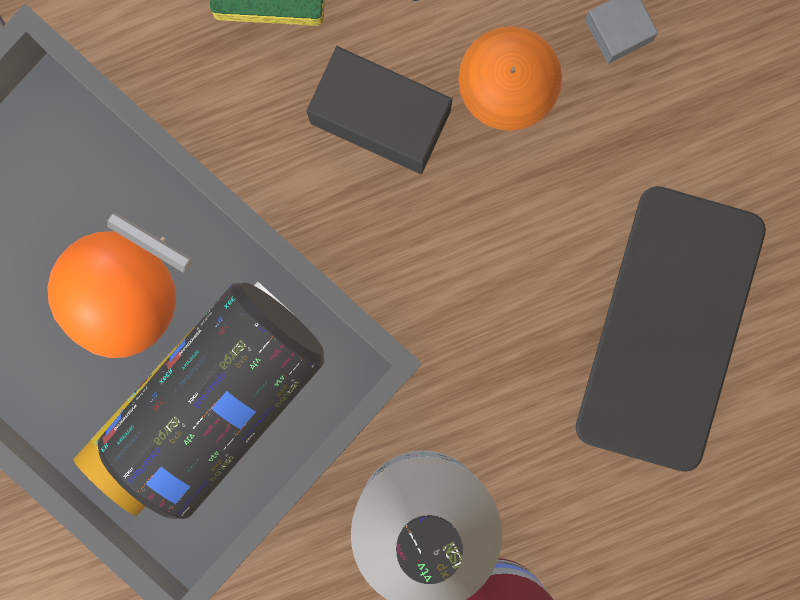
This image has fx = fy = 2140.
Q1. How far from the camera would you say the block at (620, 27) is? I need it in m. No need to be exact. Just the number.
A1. 1.2

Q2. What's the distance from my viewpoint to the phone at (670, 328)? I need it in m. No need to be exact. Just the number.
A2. 1.3

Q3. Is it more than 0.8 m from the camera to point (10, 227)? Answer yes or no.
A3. yes

